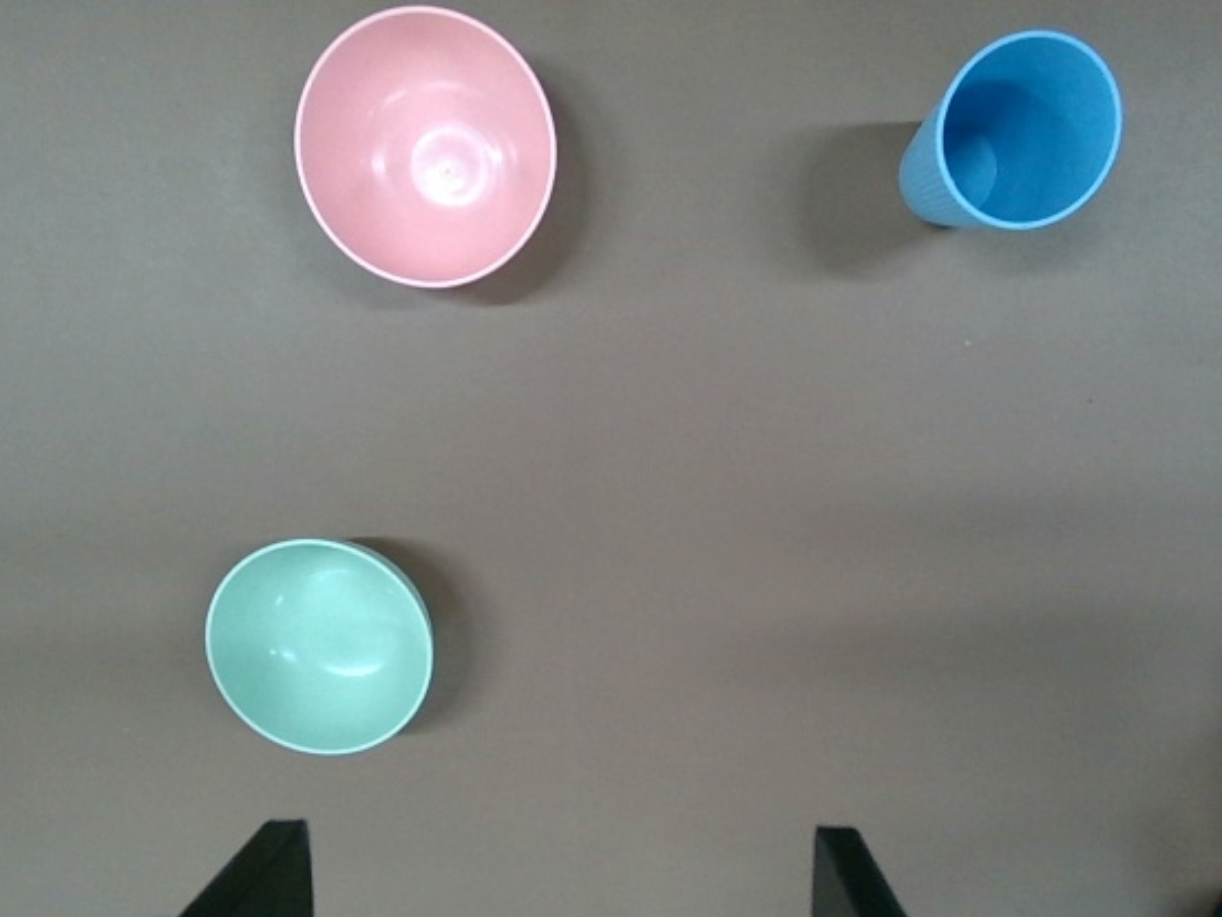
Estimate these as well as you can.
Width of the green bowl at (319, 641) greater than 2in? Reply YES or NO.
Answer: YES
